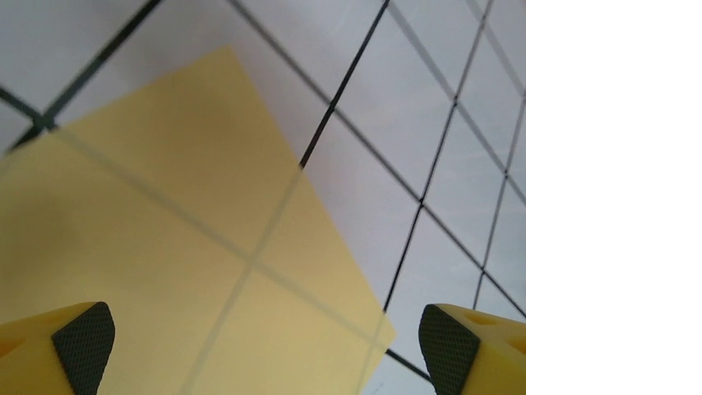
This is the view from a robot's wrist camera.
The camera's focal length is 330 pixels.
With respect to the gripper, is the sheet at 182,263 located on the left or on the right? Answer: Left.
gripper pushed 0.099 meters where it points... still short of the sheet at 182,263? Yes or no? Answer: No.
